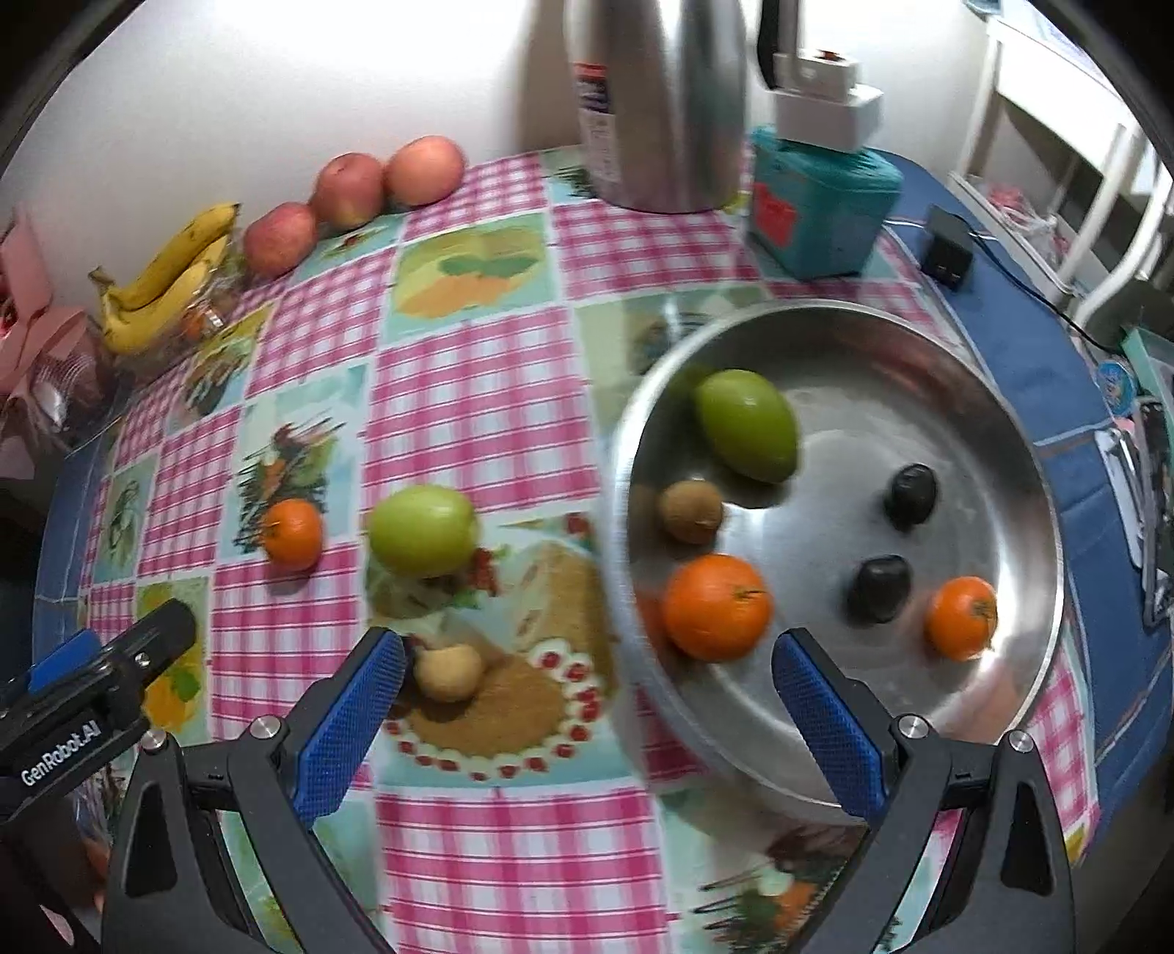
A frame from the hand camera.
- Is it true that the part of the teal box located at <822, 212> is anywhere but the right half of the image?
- No.
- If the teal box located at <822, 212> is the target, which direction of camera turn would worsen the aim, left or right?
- Left.
